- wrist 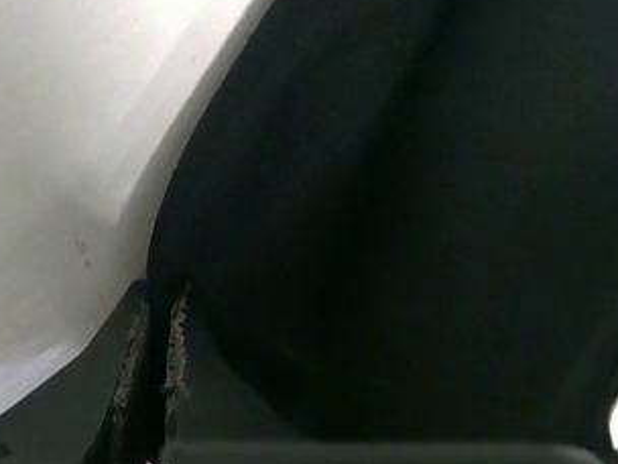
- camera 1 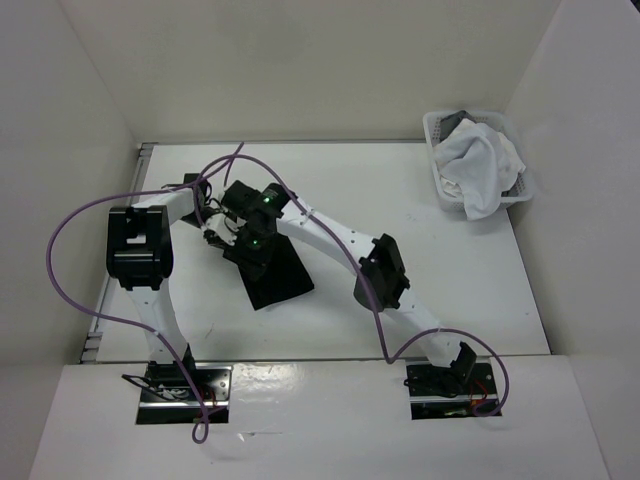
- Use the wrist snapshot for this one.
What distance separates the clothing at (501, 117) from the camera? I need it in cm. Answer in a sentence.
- The z-distance from the camera to the clothing at (501, 117) is 17.5 cm.
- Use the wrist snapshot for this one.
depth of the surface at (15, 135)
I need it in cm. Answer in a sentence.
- In camera coordinates, the surface at (15, 135) has a depth of 11.2 cm.
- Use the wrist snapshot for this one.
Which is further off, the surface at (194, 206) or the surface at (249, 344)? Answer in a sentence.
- Of the surface at (194, 206) and the surface at (249, 344), the one farther from the camera is the surface at (249, 344).
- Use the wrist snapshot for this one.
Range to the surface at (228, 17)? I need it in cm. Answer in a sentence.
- From the look of it, the surface at (228, 17) is 12.6 cm from the camera.
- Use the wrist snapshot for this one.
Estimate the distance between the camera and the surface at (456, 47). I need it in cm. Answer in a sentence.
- Along the camera's viewing axis, the surface at (456, 47) is 15.7 cm out.
